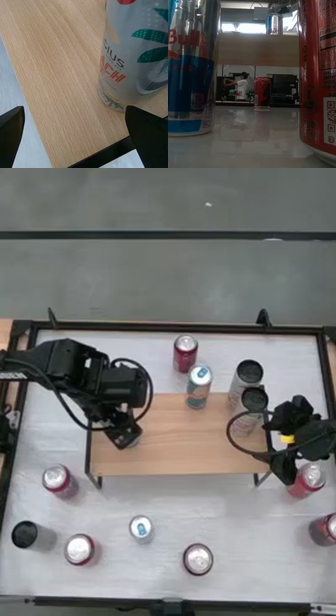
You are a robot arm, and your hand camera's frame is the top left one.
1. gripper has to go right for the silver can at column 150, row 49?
yep
